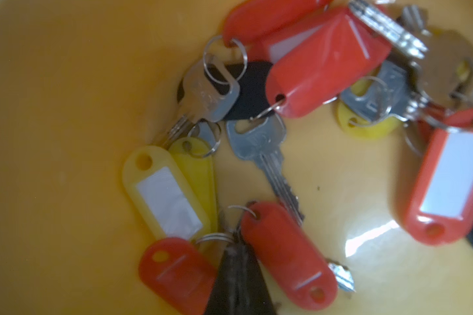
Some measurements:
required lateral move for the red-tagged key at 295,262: right
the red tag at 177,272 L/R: left
